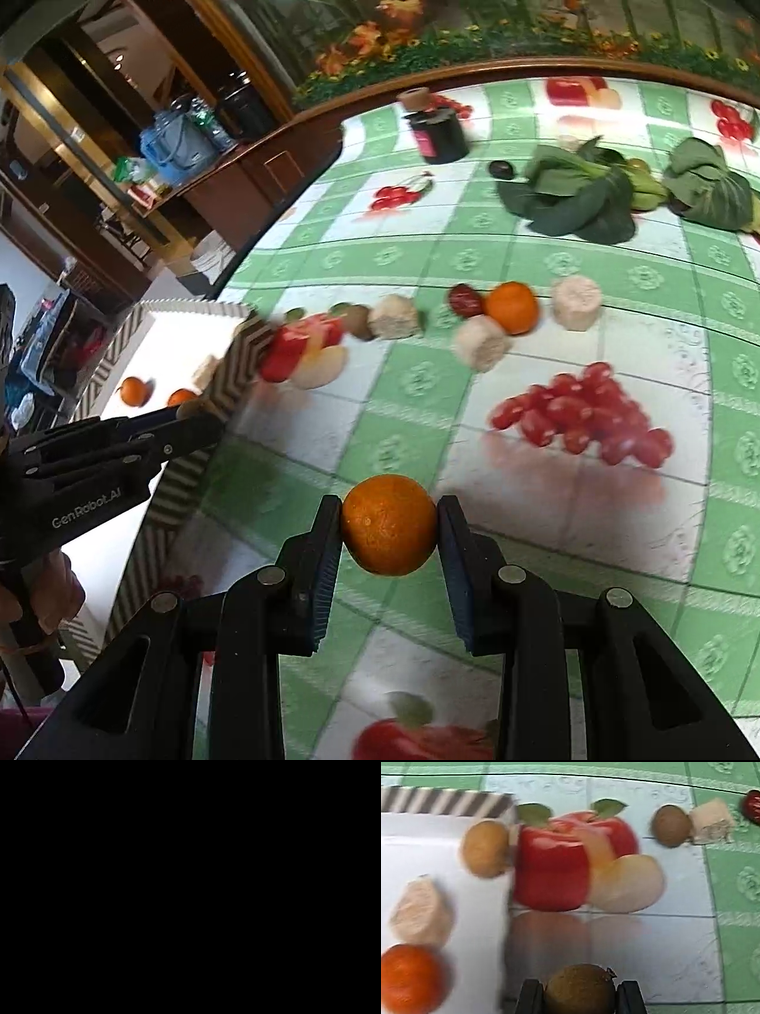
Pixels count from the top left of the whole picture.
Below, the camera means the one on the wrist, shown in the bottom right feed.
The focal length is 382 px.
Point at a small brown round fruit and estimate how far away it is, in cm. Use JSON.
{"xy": [580, 998], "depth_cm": 11.1}
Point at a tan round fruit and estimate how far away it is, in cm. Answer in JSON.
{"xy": [485, 849], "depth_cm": 17.9}
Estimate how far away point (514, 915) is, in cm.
19.2
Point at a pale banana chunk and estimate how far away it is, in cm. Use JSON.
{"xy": [421, 905], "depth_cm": 16.6}
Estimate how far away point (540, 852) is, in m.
0.21
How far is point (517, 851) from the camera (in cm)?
20.8
